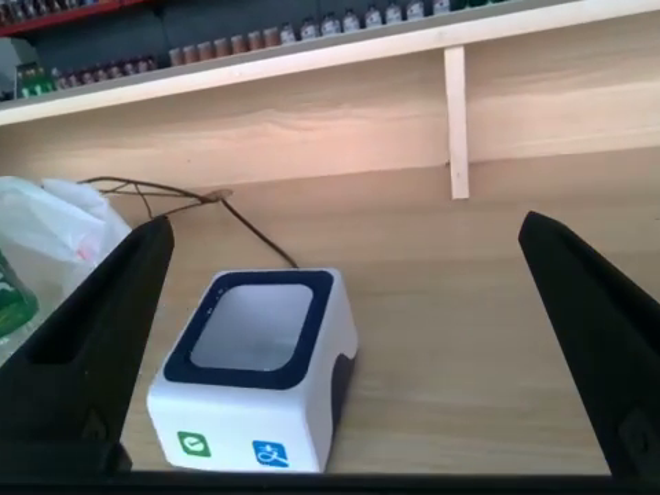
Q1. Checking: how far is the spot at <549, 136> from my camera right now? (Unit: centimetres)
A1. about 53.1 cm

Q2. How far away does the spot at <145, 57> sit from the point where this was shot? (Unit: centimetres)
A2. about 200.8 cm

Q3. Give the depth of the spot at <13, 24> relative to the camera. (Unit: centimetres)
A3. about 200.2 cm

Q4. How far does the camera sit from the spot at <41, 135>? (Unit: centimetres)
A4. about 71.1 cm

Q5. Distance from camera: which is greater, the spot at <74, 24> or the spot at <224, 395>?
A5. the spot at <74, 24>

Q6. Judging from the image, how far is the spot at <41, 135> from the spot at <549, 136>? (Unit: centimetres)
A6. about 75.0 cm

